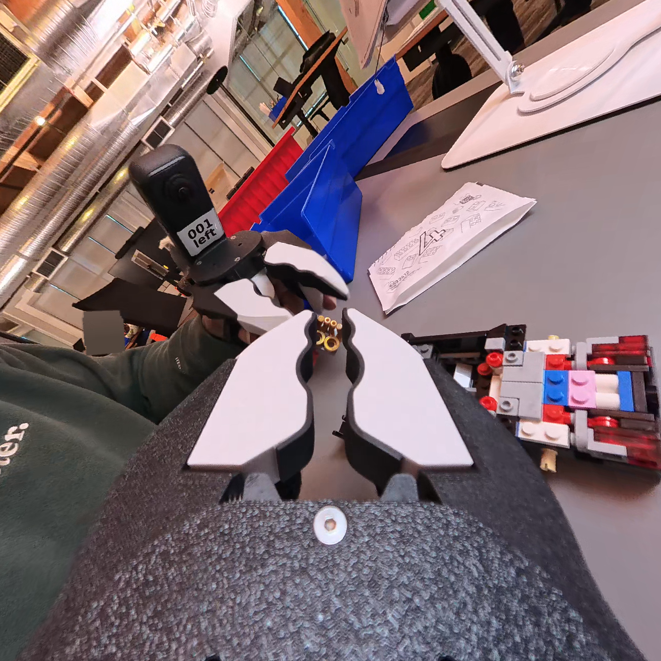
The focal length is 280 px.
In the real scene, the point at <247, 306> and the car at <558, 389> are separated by 7.0 in, point to point.
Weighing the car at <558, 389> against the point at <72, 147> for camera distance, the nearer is the car at <558, 389>.
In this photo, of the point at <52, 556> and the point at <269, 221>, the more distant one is the point at <269, 221>.
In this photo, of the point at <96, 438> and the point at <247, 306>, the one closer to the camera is the point at <247, 306>.
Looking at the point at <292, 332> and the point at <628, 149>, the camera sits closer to the point at <292, 332>.
